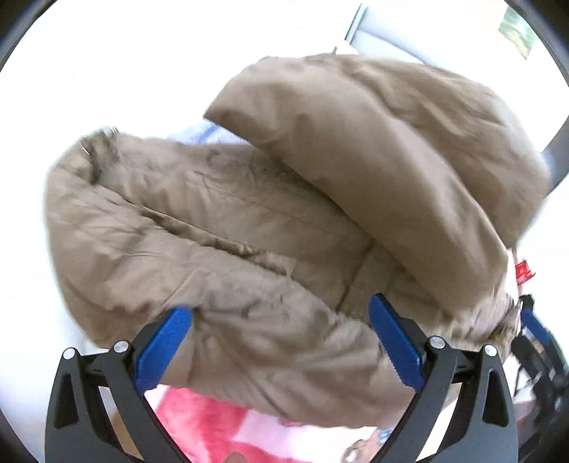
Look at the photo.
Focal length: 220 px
**What depth does the camera see the spot at (408, 336) at?
A) 3.5 cm
B) 7.0 cm**
B

**How much distance separates the camera from the spot at (413, 352)?
A) 6.2 cm
B) 3.8 cm**
A

**10 cm: is the spot at (127, 346) farther than that from the camera?
A) Yes
B) No**
B

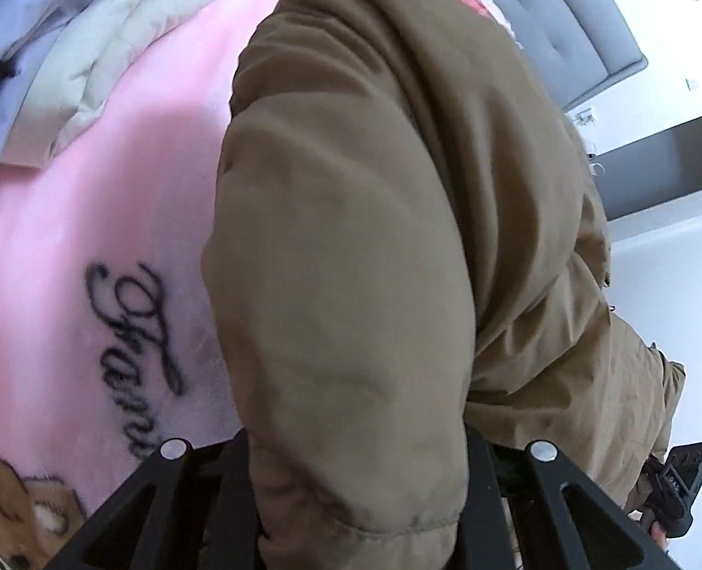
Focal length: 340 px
**What depth does the camera see the spot at (647, 289) at?
A) 350.4 cm
B) 170.6 cm**
B

**How much distance separates the camera from the spot at (295, 250)?
A) 13.1 cm
B) 8.9 cm
C) 19.2 cm
D) 6.0 cm**
D

**41 cm: is the spot at (193, 93) farther than that from the camera?
A) Yes
B) No**
B

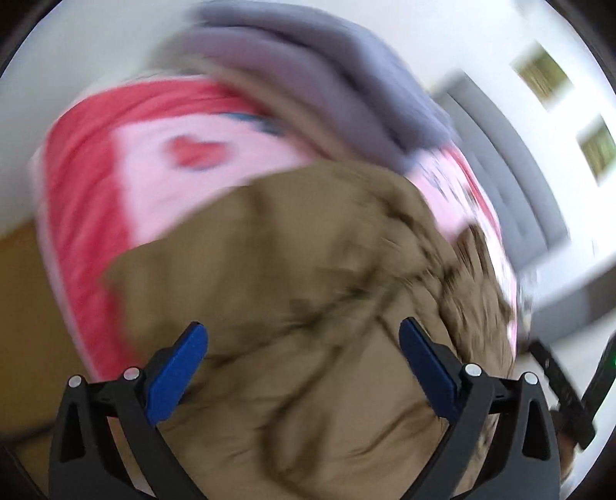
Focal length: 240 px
**What depth does the camera see the spot at (432, 432) at?
A) 10.3 cm
B) 18.1 cm**
B

**How much distance separates the camera from the spot at (425, 151)?
A) 14.8 cm
B) 28.0 cm
C) 99.2 cm
D) 52.7 cm**
B

**11 cm: is the spot at (220, 202) farther than that from the camera?
A) No
B) Yes**
B

